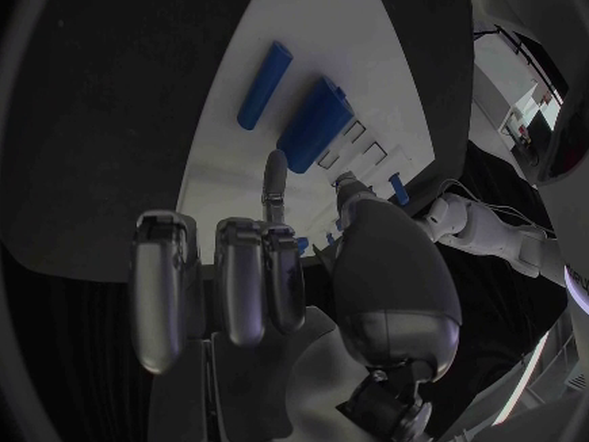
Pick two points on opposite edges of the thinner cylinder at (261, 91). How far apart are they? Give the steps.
Physical span ≈ 5.0 cm
Edge pixels: (243, 128), (284, 47)
Span in the image = √((284 - 243)² + (128 - 47)²) = 91 px
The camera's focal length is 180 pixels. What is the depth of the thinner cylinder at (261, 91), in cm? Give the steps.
Distance = focal length · physical span / span in the image = 180 · 5.0 / 91 = 9.9 cm
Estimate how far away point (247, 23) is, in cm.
8.2
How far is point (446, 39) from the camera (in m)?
0.123
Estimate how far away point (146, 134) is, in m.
0.104
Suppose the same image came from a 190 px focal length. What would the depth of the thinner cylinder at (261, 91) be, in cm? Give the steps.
Distance = focal length · physical span / span in the image = 190 · 5.0 / 91 = 10.4 cm
